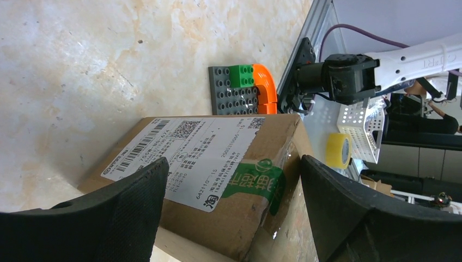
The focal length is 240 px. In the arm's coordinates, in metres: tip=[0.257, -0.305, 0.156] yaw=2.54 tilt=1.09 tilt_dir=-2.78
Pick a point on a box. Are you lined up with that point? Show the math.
Box: at (233, 155)
Where the gripper would land if it went straight down: (234, 161)
Error right in the image ≈ 0.001 m
Error up in the image ≈ 0.003 m
Image right, in the arm's axes = (cos(yaw), sin(yaw)) = (cos(2.54), sin(2.54)) = (-0.824, 0.566)
Image up, in the arm's axes = (-sin(yaw), cos(yaw)) = (-0.566, -0.824)
Move = error right × image right + error up × image up = 0.001 × (-0.824, 0.566) + 0.003 × (-0.566, -0.824) = (-0.003, -0.002) m
New position = tip + move = (0.257, -0.305) + (-0.003, -0.002) = (0.254, -0.307) m
Length of the move = √((-0.003)² + (-0.002)²) = 0.004 m
Lined up (within 0.02 m)? 0.004 < 0.02, so yes
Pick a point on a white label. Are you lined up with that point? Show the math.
White label: at (202, 144)
Where the gripper would land if it went straight down: (234, 161)
Error right in the image ≈ 0.002 m
Error up in the image ≈ 0.008 m
Image right, in the arm's axes = (cos(yaw), sin(yaw)) = (cos(2.54), sin(2.54)) = (-0.824, 0.566)
Image up, in the arm's axes = (-sin(yaw), cos(yaw)) = (-0.566, -0.824)
Move = error right × image right + error up × image up = 0.002 × (-0.824, 0.566) + 0.008 × (-0.566, -0.824) = (-0.006, -0.005) m
New position = tip + move = (0.257, -0.305) + (-0.006, -0.005) = (0.251, -0.310) m
Length of the move = √((-0.006)² + (-0.005)²) = 0.008 m
Lined up (within 0.02 m)? 0.008 < 0.02, so yes
